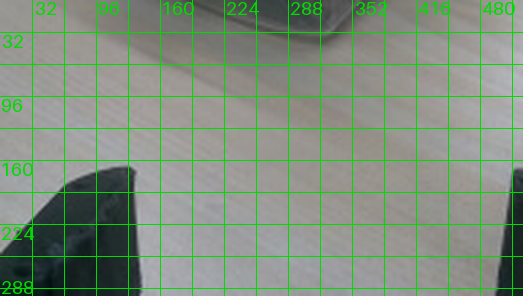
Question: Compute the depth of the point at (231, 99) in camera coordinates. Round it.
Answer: Approx. 7 inches

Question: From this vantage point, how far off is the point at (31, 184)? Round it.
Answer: Approx. 6 inches

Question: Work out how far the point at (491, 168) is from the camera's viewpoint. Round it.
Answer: Approx. 6 inches

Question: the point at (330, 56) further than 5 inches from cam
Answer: Yes

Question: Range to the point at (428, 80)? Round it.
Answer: Approx. 7 inches

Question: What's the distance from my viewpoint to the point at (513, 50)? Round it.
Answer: Approx. 8 inches

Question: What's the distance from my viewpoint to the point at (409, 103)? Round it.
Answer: Approx. 7 inches

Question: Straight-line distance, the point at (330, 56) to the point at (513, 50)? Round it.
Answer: Approx. 2 inches

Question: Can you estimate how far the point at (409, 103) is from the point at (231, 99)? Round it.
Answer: Approx. 2 inches

